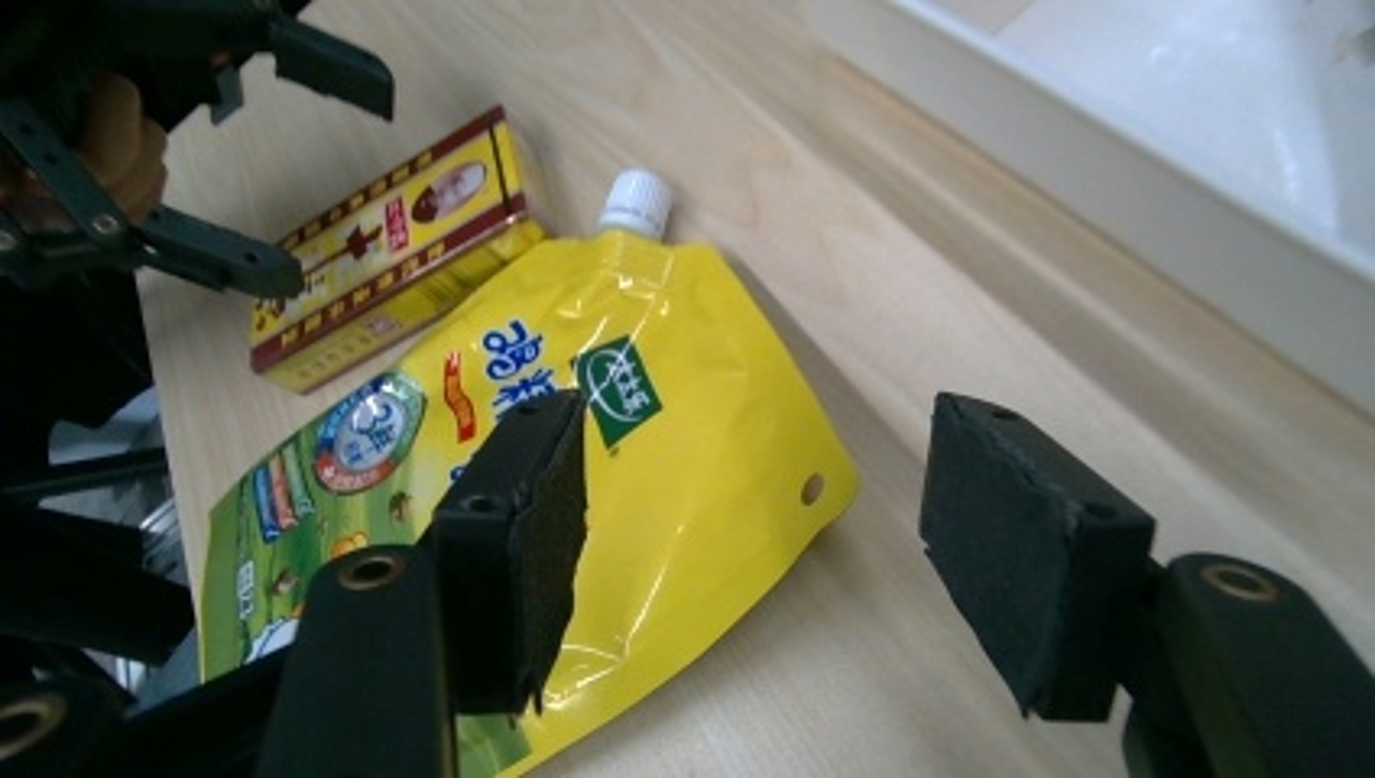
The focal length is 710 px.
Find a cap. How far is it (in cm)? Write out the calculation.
Location: (637, 205)
Opposite edges: (612, 197), (670, 207)
Size in pixels = √((670 − 612)² + (207 − 197)²) = 59 px
True size ≈ 1.8 cm
Distance from the camera = focal length × true size / size in pixels = 710 × 1.8 / 59 = 21.7 cm
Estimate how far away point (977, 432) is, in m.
0.088
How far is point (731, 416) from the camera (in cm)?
17.5
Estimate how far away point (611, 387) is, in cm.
19.6
